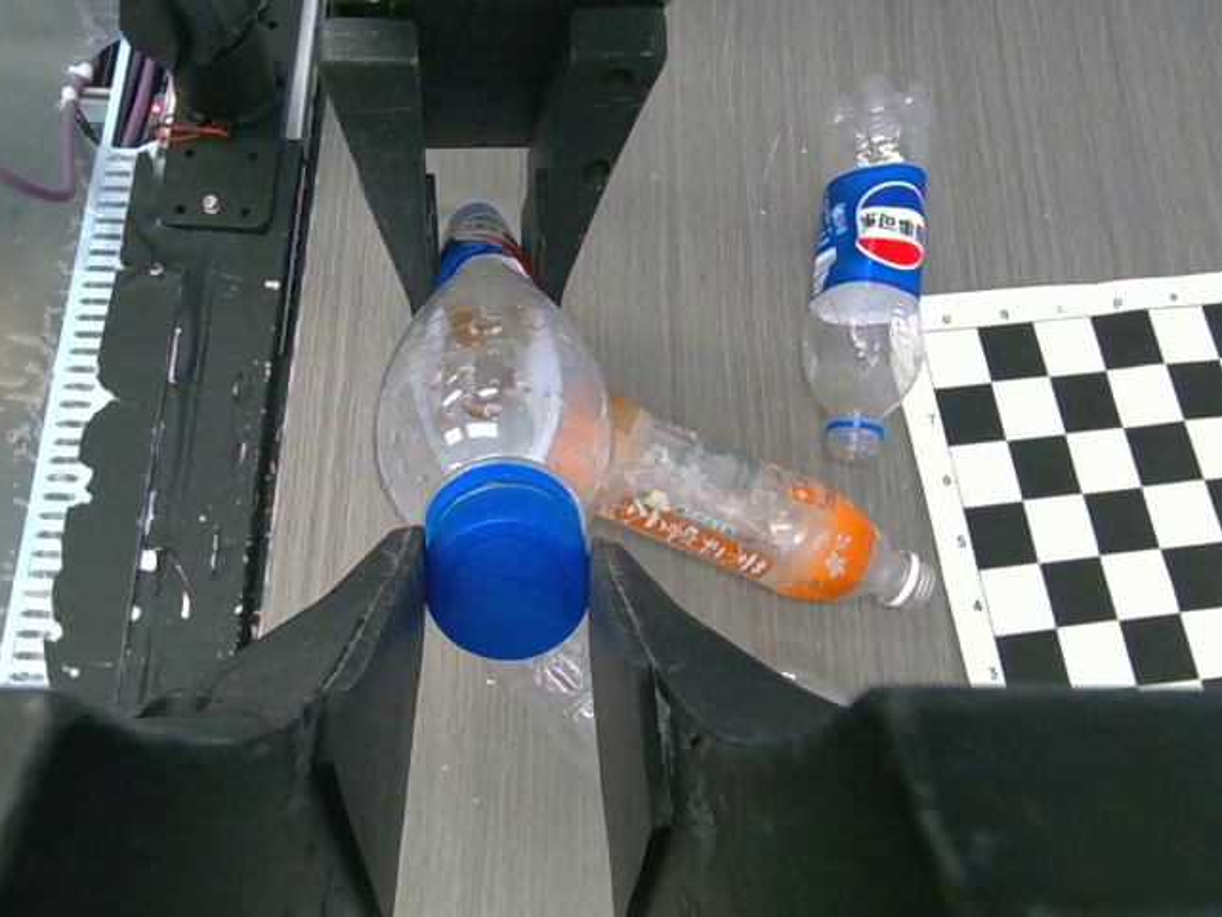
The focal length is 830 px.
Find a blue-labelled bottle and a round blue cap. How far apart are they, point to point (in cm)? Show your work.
Blue-labelled bottle: pixel (491, 405), depth ≈ 18.0 cm
Round blue cap: pixel (508, 553), depth ≈ 14.2 cm
Difference in the image plane ≈ 2.8 cm
Depth difference = 18.0 − 14.2 = 3.8 cm
Straight-line distance = √(difference in the image plane² + depth difference²) = √(2.8² + 3.8²) = 4.7 cm
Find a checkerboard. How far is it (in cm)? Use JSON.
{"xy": [1116, 405], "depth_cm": 49.6}
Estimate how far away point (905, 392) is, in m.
0.455
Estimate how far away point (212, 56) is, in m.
0.450
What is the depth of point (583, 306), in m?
0.506
